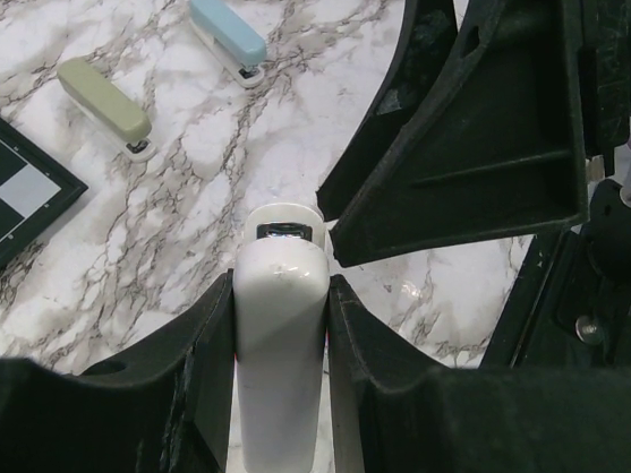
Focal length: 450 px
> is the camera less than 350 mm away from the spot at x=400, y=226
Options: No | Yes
Yes
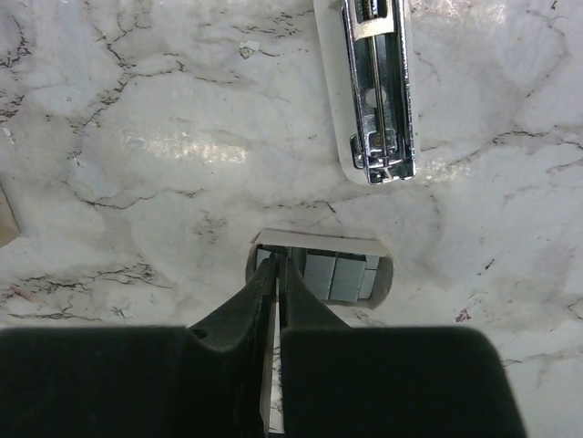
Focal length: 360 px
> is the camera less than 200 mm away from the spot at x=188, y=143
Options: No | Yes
Yes
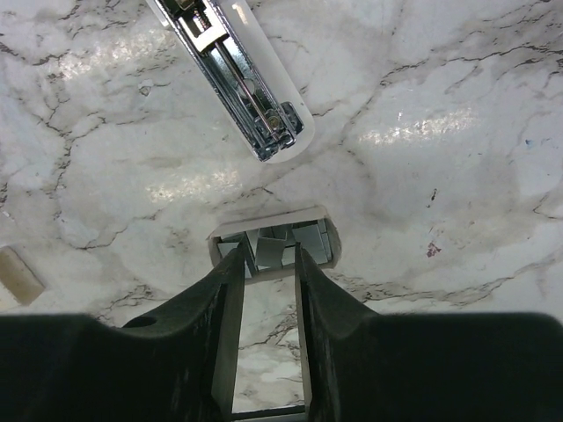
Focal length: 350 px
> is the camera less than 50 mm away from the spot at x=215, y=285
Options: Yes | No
No
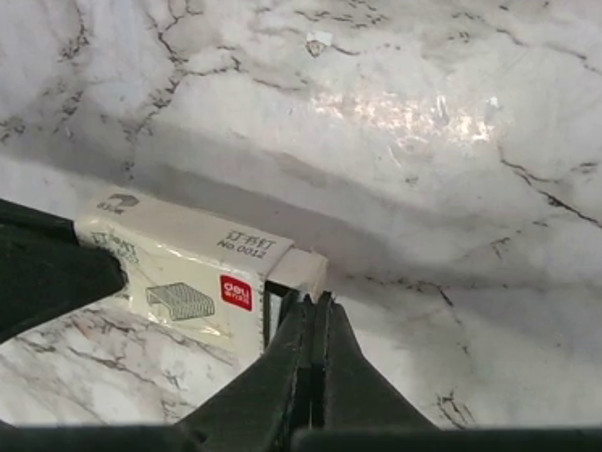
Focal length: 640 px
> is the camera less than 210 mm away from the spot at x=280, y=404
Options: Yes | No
Yes
